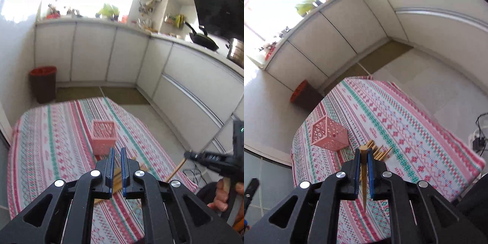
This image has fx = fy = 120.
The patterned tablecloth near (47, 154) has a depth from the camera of 12.7 inches.
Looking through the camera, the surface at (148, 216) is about 1.7 inches away.
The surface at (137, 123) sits 22.2 inches from the camera.
